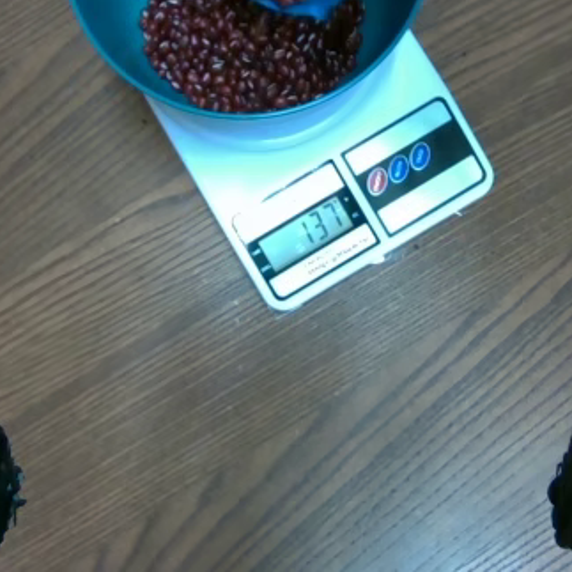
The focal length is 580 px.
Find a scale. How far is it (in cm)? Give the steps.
Position in the image: (333, 179)
Edge pixels: (214, 209), (442, 80)
Size in the image = sqrt((442 - 214)^2 + (209 - 80)^2) = 262 px
True size ≈ 15.2 cm
Depth = focal length * true size / size in the image = 580 * 15.2 / 262 = 33.6 cm
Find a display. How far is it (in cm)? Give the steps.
Position in the image: (324, 224)
Edge pixels: (268, 257), (344, 211)
Size in the image = sqrt((344 - 268)^2 + (257 - 211)^2) = 89 px
True size ≈ 5.1 cm
Depth = focal length * true size / size in the image = 580 * 5.1 / 89 = 33.2 cm
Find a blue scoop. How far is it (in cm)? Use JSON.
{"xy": [314, 7], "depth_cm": 30.4}
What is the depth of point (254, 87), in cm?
29.5
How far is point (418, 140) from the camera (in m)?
0.332
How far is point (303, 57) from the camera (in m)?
0.296
